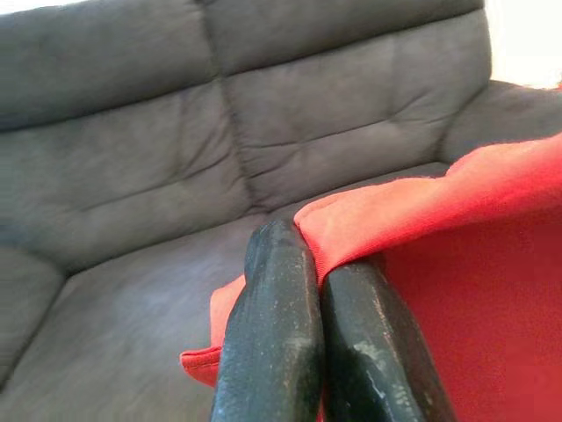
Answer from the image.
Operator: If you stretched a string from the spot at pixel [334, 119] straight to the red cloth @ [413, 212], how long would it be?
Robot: 0.801 meters.
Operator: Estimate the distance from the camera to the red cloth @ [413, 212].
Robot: 0.068 meters.
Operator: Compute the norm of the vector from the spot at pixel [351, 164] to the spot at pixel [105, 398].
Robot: 0.658 meters.
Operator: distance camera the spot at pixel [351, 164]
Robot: 0.848 meters.
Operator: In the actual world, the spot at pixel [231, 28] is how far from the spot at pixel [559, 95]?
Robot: 0.735 meters.
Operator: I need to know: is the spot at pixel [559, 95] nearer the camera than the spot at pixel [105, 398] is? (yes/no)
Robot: No.
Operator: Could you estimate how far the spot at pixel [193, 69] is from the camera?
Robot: 0.787 meters.
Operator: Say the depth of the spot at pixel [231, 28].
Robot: 0.772 meters.
